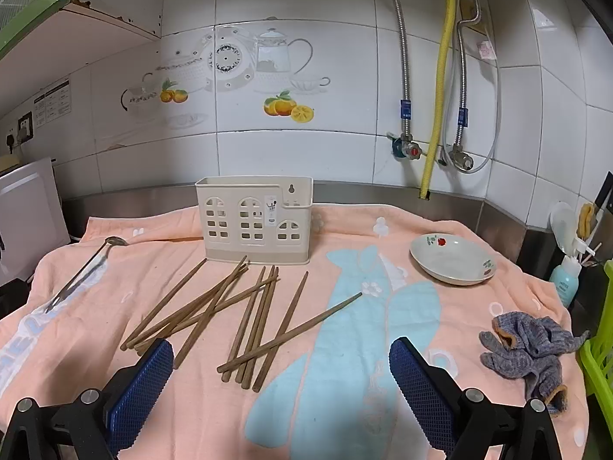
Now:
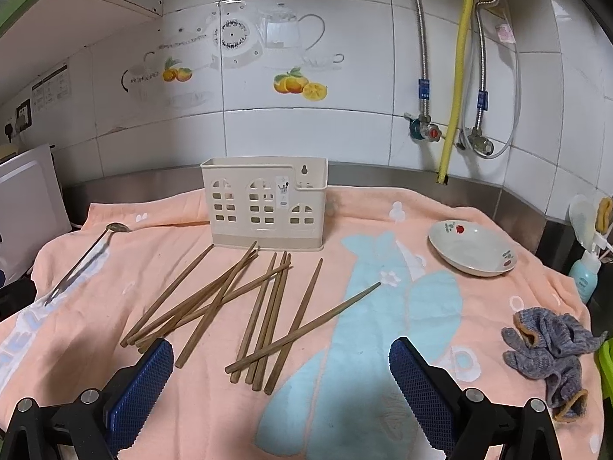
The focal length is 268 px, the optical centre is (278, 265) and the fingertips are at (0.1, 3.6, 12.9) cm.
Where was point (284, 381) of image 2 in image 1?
[271, 380]
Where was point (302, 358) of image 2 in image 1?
[287, 360]
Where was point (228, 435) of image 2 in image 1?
[220, 429]
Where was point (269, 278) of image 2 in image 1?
[258, 289]
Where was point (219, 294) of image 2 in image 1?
[212, 304]
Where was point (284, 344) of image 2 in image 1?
[271, 347]
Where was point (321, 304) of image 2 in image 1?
[306, 312]
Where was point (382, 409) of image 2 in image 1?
[361, 406]
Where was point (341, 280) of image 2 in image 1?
[325, 291]
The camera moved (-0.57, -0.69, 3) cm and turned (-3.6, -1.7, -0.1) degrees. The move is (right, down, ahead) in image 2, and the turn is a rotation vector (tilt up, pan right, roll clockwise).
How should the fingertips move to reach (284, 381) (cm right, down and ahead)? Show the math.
Same point in image 1: (271, 380)
Lens distortion: small
Corrected for the turn = (271, 380) rotated by (3.6, 1.7, 0.1) degrees = (279, 361)
Parallax in y = 361 - 381 = -20 px
Pixels from centre = 361 - 265 = 96 px
Depth = (focal length × move down - pixels from centre × move ahead) / parallax = (268 × (-0.69) - 96 × 3) / (-20) = (-184.92 - 288) / (-20) = -472.92 / (-20) = 23.6 cm
Right of the camera ≈ 0.5 cm
Down from the camera ≈ 10.9 cm
Offset = (right, down, depth) - fingertips = (0.5, 10.9, 23.6) - (0.1, 3.6, 12.9) = (0.4, 7.3, 10.7) cm
Would closing now pinch that exact spot? no
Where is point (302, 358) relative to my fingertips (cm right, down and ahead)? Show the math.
Same point in image 1: (287, 360)
Lens distortion: small
Corrected for the turn = (287, 360) rotated by (3.6, 1.7, 0.1) degrees = (295, 342)
Parallax in y = 342 - 358 = -16 px
Pixels from centre = 342 - 265 = 77 px
Depth = (focal length × move down - pixels from centre × move ahead) / parallax = (268 × (-0.69) - 77 × 3) / (-16) = (-184.92 - 231) / (-16) = -415.92 / (-16) = 26.0 cm
Right of the camera ≈ 2.4 cm
Down from the camera ≈ 9.5 cm
Offset = (right, down, depth) - fingertips = (2.4, 9.5, 26.0) - (0.1, 3.6, 12.9) = (2.3, 5.9, 13.1) cm
Would closing now pinch that exact spot? no
